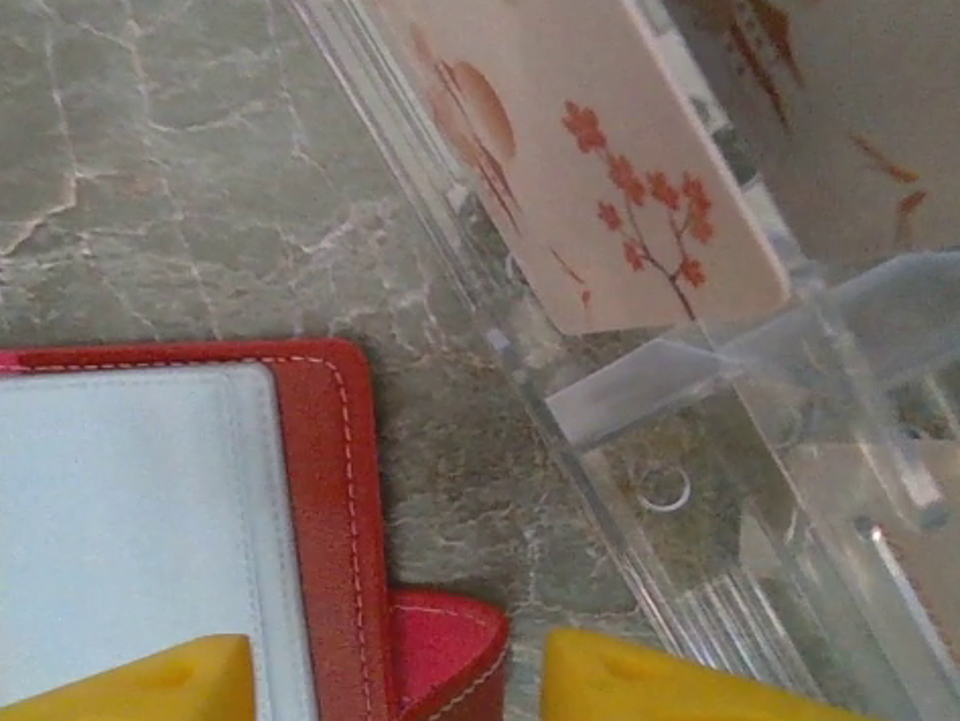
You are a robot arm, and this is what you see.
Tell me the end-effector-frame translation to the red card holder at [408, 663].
0.2 centimetres to the right, then 2.5 centimetres down, then 2.4 centimetres forward
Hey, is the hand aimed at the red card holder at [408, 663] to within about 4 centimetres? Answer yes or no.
Yes
